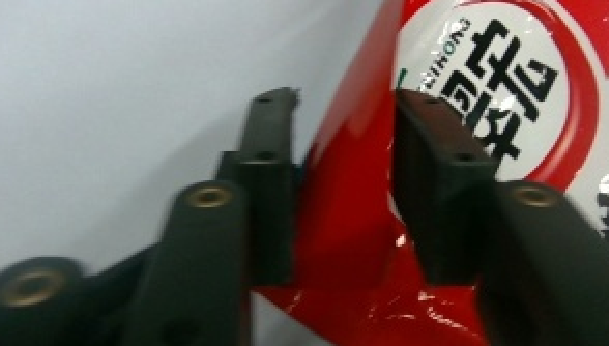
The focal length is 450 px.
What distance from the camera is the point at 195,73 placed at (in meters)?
0.128

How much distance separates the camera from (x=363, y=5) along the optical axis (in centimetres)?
14.1

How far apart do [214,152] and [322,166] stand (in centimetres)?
4.0

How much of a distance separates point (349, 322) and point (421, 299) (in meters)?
0.016

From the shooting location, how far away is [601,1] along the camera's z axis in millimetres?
130

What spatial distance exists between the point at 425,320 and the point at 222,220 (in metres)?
0.052

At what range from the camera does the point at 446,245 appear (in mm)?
82

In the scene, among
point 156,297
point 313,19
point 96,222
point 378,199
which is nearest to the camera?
point 156,297

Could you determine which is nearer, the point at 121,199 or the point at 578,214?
the point at 578,214

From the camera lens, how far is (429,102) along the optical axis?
0.100 metres

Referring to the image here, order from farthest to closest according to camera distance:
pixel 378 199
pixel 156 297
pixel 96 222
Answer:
pixel 96 222 → pixel 378 199 → pixel 156 297

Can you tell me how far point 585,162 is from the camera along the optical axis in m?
0.121

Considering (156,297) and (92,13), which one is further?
(92,13)

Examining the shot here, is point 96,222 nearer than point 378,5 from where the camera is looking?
Yes

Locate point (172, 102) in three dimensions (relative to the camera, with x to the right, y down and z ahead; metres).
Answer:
(-0.037, -0.020, 0.125)

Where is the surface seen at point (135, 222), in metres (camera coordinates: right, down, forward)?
(-0.043, 0.012, 0.115)

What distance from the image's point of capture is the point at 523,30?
124 millimetres

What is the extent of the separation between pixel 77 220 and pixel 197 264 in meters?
0.066

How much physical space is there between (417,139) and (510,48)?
5.7 centimetres

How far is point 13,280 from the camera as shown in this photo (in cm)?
6.2

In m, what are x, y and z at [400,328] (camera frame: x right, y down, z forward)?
(0.020, 0.033, 0.097)

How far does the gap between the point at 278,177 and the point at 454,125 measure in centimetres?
3.8

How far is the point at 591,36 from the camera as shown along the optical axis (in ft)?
0.419
